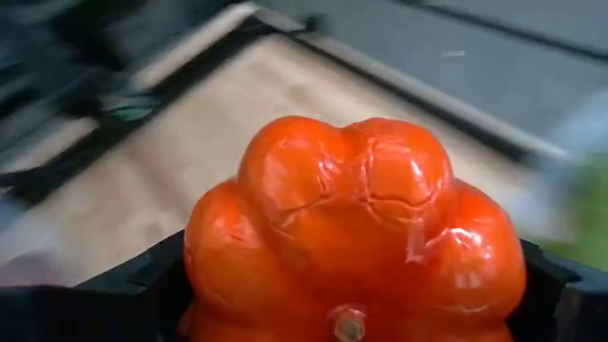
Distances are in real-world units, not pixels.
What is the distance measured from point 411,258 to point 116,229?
0.525 m

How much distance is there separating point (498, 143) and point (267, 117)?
0.340 m

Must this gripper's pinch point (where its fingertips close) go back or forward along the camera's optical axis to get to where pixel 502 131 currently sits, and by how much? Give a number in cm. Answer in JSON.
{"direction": "forward", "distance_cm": 26.9}

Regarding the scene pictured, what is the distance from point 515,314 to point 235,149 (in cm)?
46.5

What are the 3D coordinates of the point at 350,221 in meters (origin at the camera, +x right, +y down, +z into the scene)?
(0.008, 0.010, 0.064)

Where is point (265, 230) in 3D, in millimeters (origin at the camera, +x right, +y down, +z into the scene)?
(-9, 12, 66)

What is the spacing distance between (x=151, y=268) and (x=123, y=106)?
0.631 m

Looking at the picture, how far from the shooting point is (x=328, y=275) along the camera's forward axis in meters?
0.065

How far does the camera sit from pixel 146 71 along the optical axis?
2.259 feet

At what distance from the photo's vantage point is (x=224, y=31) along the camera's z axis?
27.21 inches

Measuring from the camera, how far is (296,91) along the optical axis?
1.753 feet

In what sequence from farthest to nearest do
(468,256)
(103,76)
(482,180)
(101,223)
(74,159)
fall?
(103,76) > (74,159) > (101,223) > (482,180) > (468,256)

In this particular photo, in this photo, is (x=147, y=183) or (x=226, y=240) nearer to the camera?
(x=226, y=240)

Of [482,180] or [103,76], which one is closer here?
[482,180]

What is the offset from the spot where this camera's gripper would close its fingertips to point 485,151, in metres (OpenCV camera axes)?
(0.210, -0.044, 0.275)

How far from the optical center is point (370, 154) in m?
0.066

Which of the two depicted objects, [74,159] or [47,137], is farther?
[47,137]

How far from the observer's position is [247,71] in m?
0.604

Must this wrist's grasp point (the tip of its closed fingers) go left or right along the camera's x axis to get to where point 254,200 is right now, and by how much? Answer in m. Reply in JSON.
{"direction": "left", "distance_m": 0.023}

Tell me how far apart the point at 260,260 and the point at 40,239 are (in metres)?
0.622

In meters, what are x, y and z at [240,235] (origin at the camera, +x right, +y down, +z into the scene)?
(-0.015, 0.014, 0.066)

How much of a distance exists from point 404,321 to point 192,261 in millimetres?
48

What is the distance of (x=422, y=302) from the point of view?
0.064m

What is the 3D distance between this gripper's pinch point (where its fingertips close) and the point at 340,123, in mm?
374

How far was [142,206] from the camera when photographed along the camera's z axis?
1.590 ft

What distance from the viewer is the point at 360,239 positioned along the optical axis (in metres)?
0.064

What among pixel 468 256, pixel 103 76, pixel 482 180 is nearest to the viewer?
pixel 468 256
